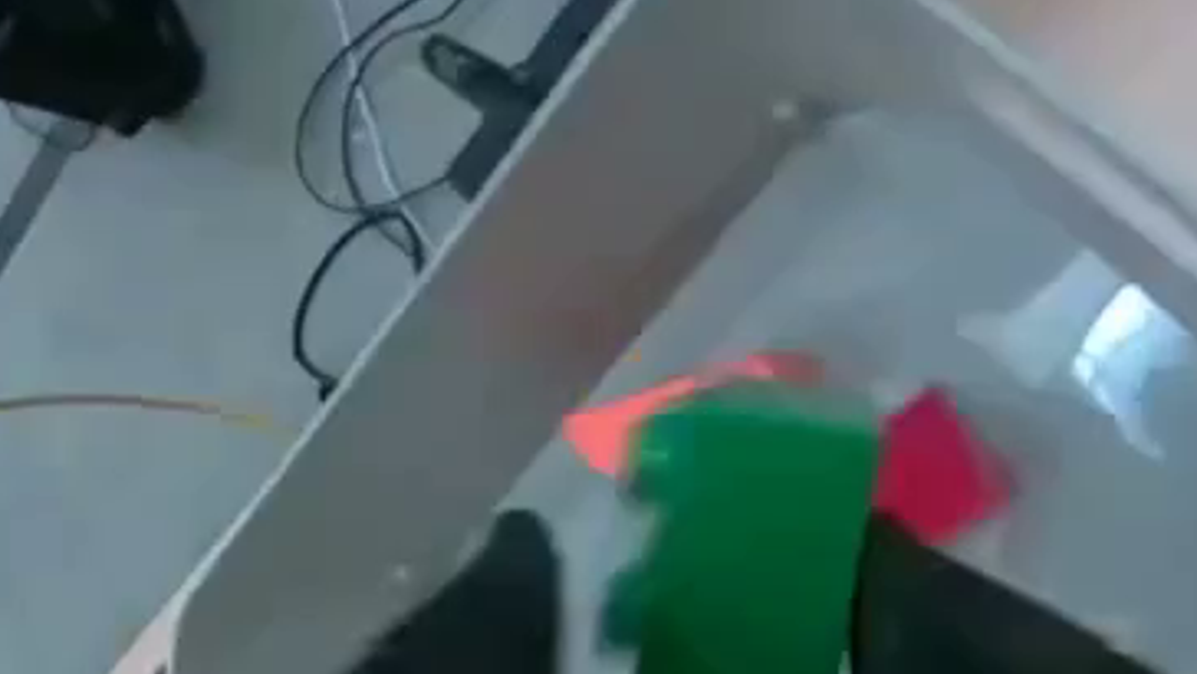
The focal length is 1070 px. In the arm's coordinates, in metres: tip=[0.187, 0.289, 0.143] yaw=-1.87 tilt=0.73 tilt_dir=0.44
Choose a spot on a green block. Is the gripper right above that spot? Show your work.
Green block: pixel (744, 636)
Spot straight below the gripper: (696, 568)
Gap right in the image ~ 0.010 m
Gap up in the image ~ -0.006 m
Image right, in the arm's axes = (cos(yaw), sin(yaw)) = (cos(-1.87), sin(-1.87)) = (-0.295, -0.956)
Image up, in the arm's axes = (-sin(yaw), cos(yaw)) = (0.956, -0.295)
Move = gap right * image right + gap up * image up = 0.010 * (-0.295, -0.956) + (-0.006) * (0.956, -0.295) = (-0.009, -0.008) m
Goal = tip + move = (0.187, 0.289) + (-0.009, -0.008) = (0.178, 0.281) m
Length of the move = sqrt((-0.009)**2 + (-0.008)**2) = 0.012 m
Lined up (within 0.02 m)? 0.012 < 0.02, so yes
